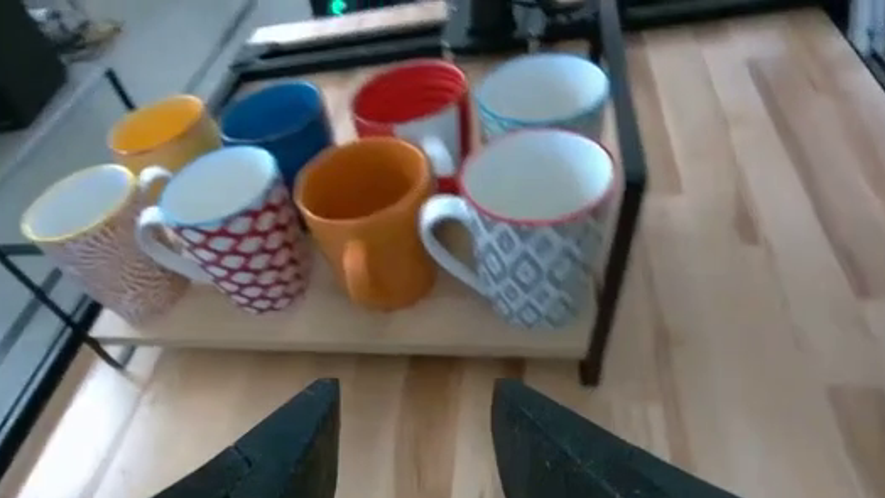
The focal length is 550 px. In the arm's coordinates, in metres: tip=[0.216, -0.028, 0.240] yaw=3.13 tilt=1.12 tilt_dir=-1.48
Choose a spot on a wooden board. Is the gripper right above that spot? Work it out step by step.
Wooden board: pixel (338, 326)
Where the gripper would land: below the image
Offset right in the image ≈ -0.081 m
Offset up in the image ≈ 0.211 m
Image right, in the arm's axes = (cos(yaw), sin(yaw)) = (cos(3.13), sin(3.13)) = (-1.000, 0.012)
Image up, in the arm's axes = (-sin(yaw), cos(yaw)) = (-0.012, -1.000)
Move = offset right × image right + offset up × image up = -0.081 × (-1.000, 0.012) + 0.211 × (-0.012, -1.000) = (0.078, -0.212) m
Goal = tip + move = (0.216, -0.028) + (0.078, -0.212) = (0.294, -0.240) m
Length of the move = √(0.078² + (-0.212)²) = 0.226 m
Lined up (within 0.02 m)? 0.226 ≥ 0.02, so no
